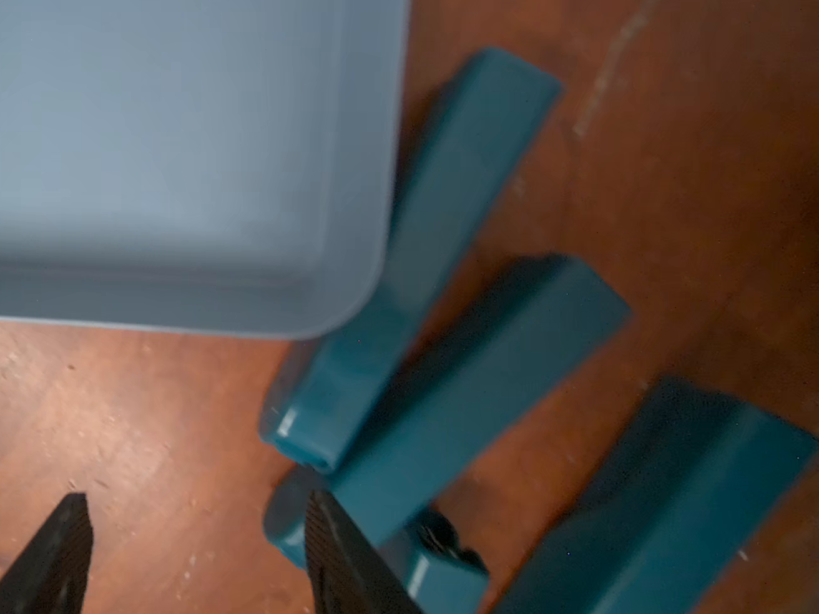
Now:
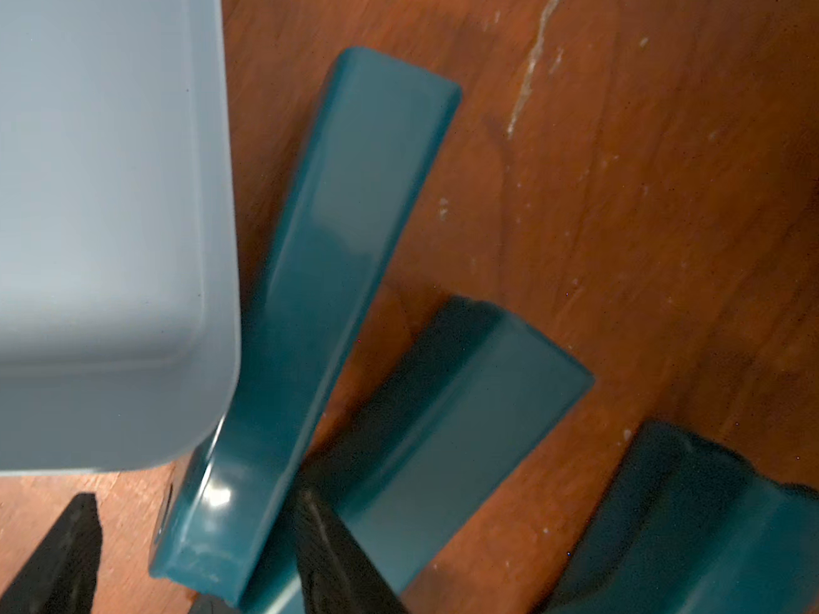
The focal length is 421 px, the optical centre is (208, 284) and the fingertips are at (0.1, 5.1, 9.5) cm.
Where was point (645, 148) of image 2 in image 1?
[682, 157]
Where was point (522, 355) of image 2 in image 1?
[580, 289]
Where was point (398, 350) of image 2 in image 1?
[469, 297]
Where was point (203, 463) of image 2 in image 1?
[310, 365]
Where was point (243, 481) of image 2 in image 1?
[342, 383]
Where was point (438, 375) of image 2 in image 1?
[512, 305]
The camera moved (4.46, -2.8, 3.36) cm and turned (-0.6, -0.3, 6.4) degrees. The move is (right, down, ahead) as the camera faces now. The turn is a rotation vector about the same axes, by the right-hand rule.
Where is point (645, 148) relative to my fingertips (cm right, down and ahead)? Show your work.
Same point in image 1: (682, 157)
Lens distortion: small
Without the rotation = (682, 157) rotated by (0.6, 0.3, -6.4) degrees = (671, 99)
Disparity in y = 99 - 148 = -49 px
Pixels from centre = 99 - 284 = -185 px
Depth = (focal length * move down - pixels from centre * move ahead) / disparity = (421 * (-2.8) - (-185) * 3.36) / (-49) = (-1178.8 - (-621.6)) / (-49) = -557.2 / (-49) = 11.4 cm
Right of the camera: about 11.9 cm
Down from the camera: about -3.4 cm
From the fingertips = (right, down, depth) - fingertips = (11.9, -3.4, 11.4) - (0.1, 5.1, 9.5) = (11.8, -8.5, 1.9) cm
If I closed now, would that point be between the fingertips? no
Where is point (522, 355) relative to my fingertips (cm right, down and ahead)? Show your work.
Same point in image 1: (580, 289)
Lens distortion: small
Without the rotation = (580, 289) rotated by (0.6, 0.3, -6.4) degrees = (582, 243)
Disparity in y = 243 - 355 = -112 px
Pixels from centre = 243 - 284 = -41 px
Depth = (focal length * move down - pixels from centre * move ahead) / disparity = (421 * (-2.8) - (-41) * 3.36) / (-112) = (-1178.8 - (-137.76)) / (-112) = -1041.04 / (-112) = 9.3 cm
Right of the camera = (x - centre x) * depth / focal length = (522 - 208) * 9.3 / 421 = 6.9 cm
Down from the camera = (y - centre y) * depth / focal length = (355 - 284) * 9.3 / 421 = 1.6 cm
From the fingertips = (right, down, depth) - fingertips = (6.9, 1.6, 9.3) - (0.1, 5.1, 9.5) = (6.8, -3.5, -0.2) cm
If I closed now, would that point be between the fingertips? no
